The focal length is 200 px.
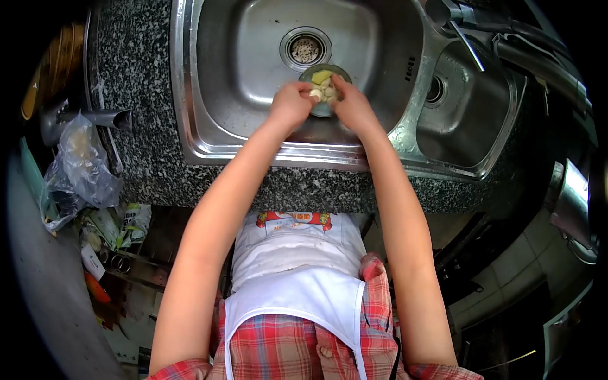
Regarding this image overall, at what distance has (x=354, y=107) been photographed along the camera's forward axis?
0.907ft

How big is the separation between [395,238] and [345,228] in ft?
0.692

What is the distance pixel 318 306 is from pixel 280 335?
0.156ft

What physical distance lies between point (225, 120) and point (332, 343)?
0.342 meters

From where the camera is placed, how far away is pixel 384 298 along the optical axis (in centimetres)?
22.2

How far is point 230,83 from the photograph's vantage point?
32.8 centimetres

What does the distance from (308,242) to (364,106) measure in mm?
279

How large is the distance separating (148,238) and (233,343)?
0.927 m

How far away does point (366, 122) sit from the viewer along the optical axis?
269 mm

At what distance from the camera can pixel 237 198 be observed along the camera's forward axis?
9.40 inches

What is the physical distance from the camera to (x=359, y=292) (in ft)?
0.756

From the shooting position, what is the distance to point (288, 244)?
1.291 ft

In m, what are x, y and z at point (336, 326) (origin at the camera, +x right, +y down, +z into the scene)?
(0.029, 0.125, 0.159)

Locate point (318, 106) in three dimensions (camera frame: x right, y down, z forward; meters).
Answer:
(0.024, -0.190, 0.376)

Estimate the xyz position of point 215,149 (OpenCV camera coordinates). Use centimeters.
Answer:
(-14.9, -7.8, 28.5)

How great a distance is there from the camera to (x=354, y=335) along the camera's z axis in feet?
0.536

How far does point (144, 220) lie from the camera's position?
30.07 inches

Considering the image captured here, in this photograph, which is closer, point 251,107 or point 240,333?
point 240,333

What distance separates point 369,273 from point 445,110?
49.1 cm
